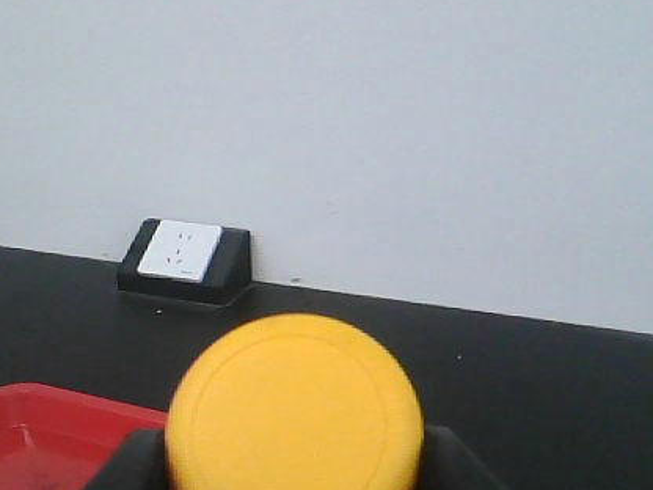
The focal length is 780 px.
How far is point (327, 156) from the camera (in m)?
0.90
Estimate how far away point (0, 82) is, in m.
1.01
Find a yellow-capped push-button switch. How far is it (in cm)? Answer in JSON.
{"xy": [294, 424], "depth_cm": 11.0}
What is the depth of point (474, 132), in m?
0.83
